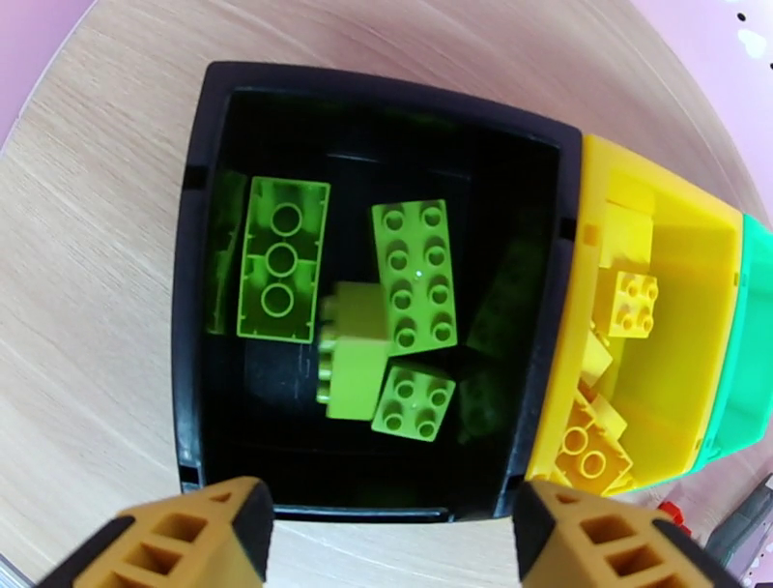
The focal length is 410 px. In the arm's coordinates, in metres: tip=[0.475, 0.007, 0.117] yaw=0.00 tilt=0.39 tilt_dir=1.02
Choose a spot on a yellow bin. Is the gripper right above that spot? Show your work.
Yellow bin: pixel (666, 241)
Going straight down, the gripper lands at: (354, 389)
Gap right in the picture: about 0.176 m
Gap up in the picture: about 0.068 m
Picture right, in the arm's axes = (cos(yaw), sin(yaw)) = (cos(0.00), sin(0.00)) = (1.000, 0.000)
Picture up, in the arm's axes = (-sin(yaw), cos(yaw)) = (0.000, 1.000)
Move = gap right * picture right + gap up * picture up = 0.176 * (1.000, 0.000) + 0.068 * (0.000, 1.000) = (0.176, 0.068) m
Goal = tip + move = (0.475, 0.007) + (0.176, 0.068) = (0.651, 0.075) m
Length of the move = sqrt(0.176^2 + 0.068^2) = 0.189 m
Lined up (within 0.02 m)? 0.189 >= 0.02, so no
